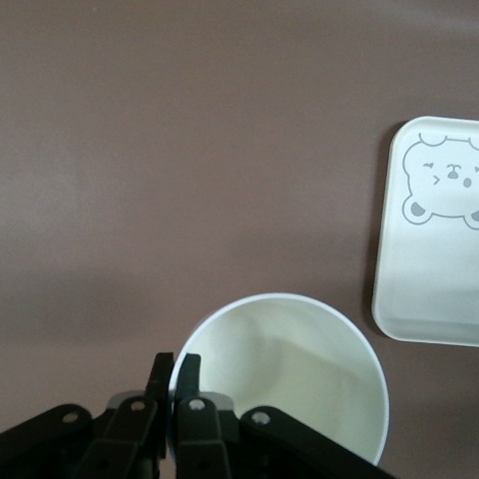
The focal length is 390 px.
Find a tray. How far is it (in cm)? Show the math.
Position in the image: (447, 259)
Edges: (443, 342), (461, 119)
Apparent size = sqrt((461 - 443)**2 + (342 - 119)**2) = 224 px
Real size ~ 22.2 cm
Depth = focal length * real size / apparent size = 390 * 22.2 / 224 = 38.7 cm
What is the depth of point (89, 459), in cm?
8.7
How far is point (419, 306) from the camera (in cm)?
38.7
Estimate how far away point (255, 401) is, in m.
0.21
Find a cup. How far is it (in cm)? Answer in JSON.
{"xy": [278, 349], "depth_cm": 20.3}
